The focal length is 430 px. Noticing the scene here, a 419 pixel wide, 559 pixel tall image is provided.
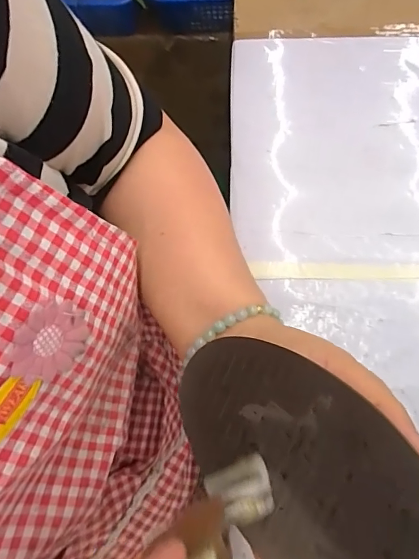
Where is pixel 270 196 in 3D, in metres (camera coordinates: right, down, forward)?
(0.063, -0.084, 0.406)

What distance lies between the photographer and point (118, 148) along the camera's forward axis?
11.37 inches

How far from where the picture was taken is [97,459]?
27.5 cm

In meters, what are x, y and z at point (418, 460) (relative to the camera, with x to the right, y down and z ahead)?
(0.088, 0.073, 0.177)

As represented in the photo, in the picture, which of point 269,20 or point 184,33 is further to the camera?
point 184,33

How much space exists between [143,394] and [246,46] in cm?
38.3

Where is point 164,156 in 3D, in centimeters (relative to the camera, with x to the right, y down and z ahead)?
(-2.9, -9.3, 31.0)

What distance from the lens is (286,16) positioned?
465 millimetres

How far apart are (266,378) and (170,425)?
173mm

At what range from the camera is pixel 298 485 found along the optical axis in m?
0.205

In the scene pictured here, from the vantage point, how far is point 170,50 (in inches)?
31.09

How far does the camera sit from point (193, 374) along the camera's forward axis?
0.235m

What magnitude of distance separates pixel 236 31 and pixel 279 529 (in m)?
0.476

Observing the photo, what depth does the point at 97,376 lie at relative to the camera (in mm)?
252

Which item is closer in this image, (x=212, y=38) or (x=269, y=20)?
(x=269, y=20)

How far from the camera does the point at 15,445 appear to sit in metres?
0.226

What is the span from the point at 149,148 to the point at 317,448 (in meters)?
0.223

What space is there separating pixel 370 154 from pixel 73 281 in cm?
32.2

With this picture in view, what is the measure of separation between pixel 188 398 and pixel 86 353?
59mm

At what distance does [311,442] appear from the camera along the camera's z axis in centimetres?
20.3
